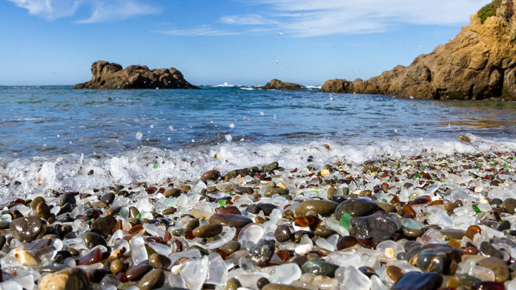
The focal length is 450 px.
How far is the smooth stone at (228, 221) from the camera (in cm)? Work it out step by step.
Opposite edges: (210, 217), (251, 222)
True size ≈ 4.1 cm
Apparent size = sqrt((251 - 210)^2 + (222 - 217)^2) = 41 px
Depth = focal length * true size / apparent size = 450 * 4.1 / 41 = 45.0 cm
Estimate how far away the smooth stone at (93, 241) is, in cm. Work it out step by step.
Opposite edges: (83, 240), (106, 240)
True size ≈ 2.1 cm
Apparent size = 106 - 83 = 23 px
Depth = focal length * true size / apparent size = 450 * 2.1 / 23 = 41.1 cm
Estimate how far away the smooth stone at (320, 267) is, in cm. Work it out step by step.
Opposite edges: (302, 264), (336, 270)
True size ≈ 2.4 cm
Apparent size = sqrt((336 - 302)^2 + (270 - 264)^2) = 35 px
Depth = focal length * true size / apparent size = 450 * 2.4 / 35 = 30.9 cm
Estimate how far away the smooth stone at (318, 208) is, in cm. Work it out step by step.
Opposite edges: (294, 208), (336, 208)
True size ≈ 4.2 cm
Apparent size = 336 - 294 = 42 px
Depth = focal length * true size / apparent size = 450 * 4.2 / 42 = 45.0 cm
